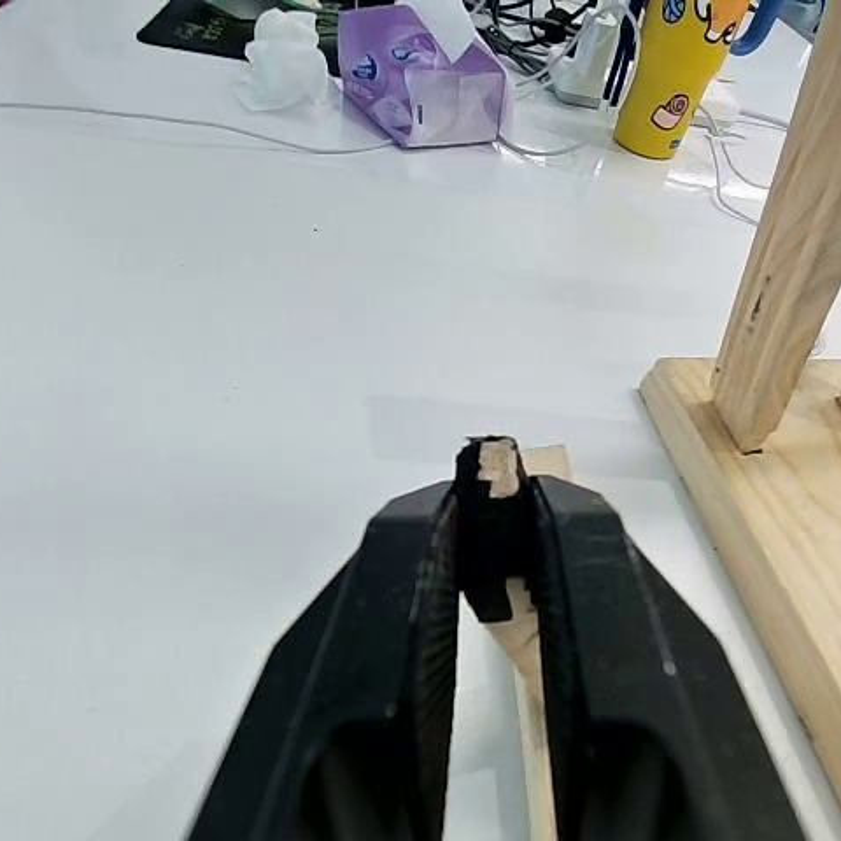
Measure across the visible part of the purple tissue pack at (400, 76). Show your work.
Actual span ≈ 14.0 cm
Endpoints: (342, 76), (505, 76)
Span in pixels = 505 - 342 = 163 px
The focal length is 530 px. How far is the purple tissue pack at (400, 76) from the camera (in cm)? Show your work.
Depth = focal length × actual span / span in pixels = 530 × 14.0 / 163 = 45.5 cm
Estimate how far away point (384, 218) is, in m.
0.36
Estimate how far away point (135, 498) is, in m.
0.21
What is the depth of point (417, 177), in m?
0.41
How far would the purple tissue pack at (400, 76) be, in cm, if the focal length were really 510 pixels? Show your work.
Depth = focal length × actual span / span in pixels = 510 × 14.0 / 163 = 43.8 cm
